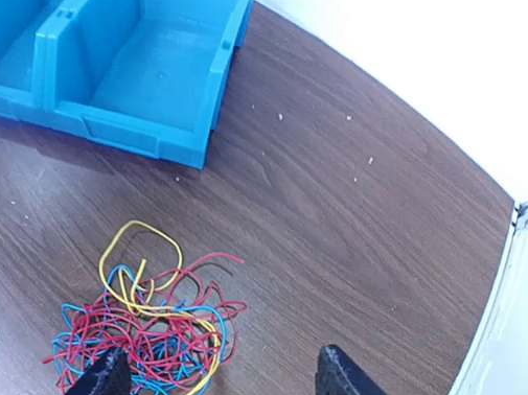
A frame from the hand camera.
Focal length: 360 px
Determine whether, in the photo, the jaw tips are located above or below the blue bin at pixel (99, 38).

Below.

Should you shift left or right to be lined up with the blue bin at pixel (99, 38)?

Left.

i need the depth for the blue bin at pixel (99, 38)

13.1 inches.

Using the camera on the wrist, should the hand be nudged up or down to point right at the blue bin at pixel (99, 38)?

Up.

